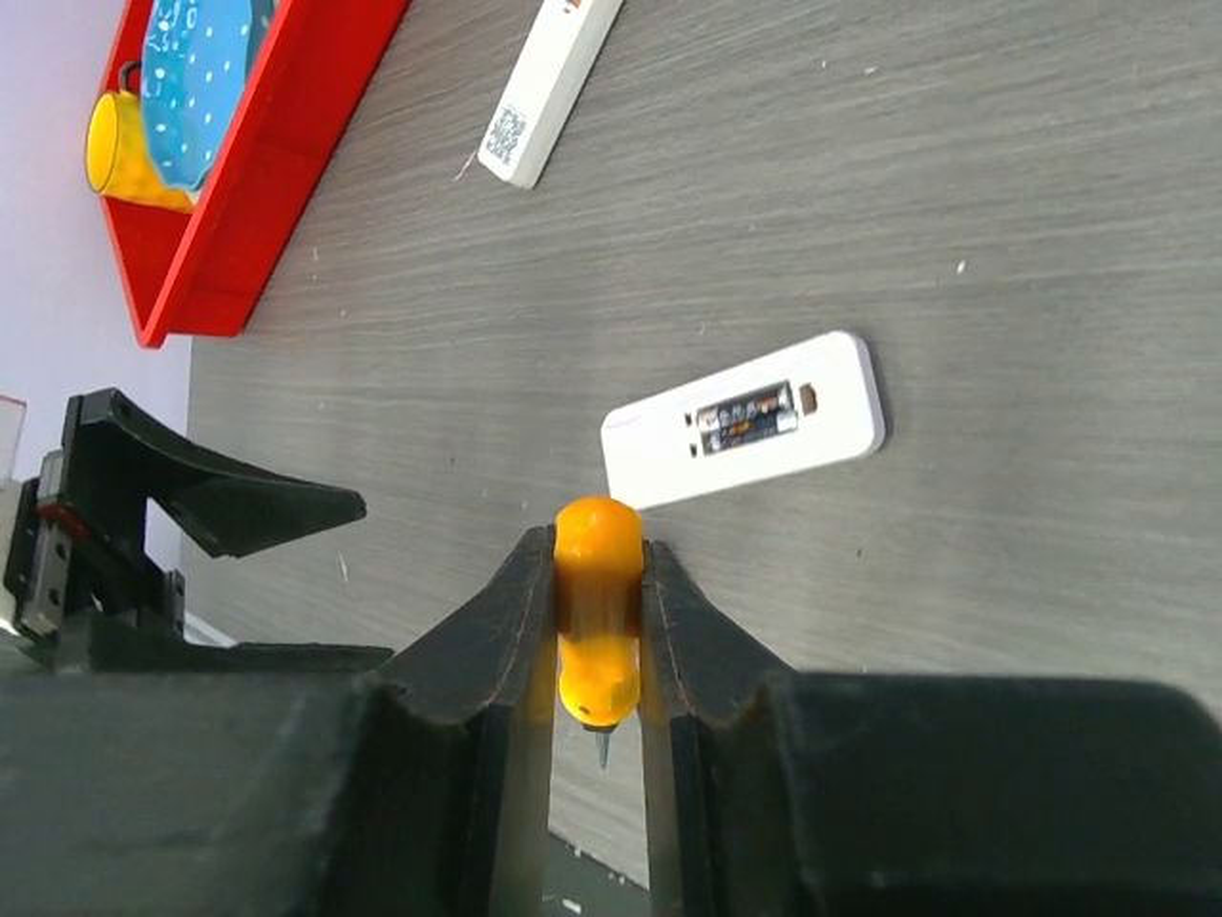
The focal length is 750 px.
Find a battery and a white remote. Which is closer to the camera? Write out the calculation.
Battery: at (760, 415), depth ≈ 30.1 cm
White remote: at (569, 29), depth ≈ 37.4 cm
Compare the depths: 30.1 < 37.4
Answer: battery
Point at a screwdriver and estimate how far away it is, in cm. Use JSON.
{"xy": [600, 554], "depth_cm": 12.5}
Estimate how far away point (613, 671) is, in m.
0.142
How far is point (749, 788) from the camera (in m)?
0.044
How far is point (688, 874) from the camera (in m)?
0.064
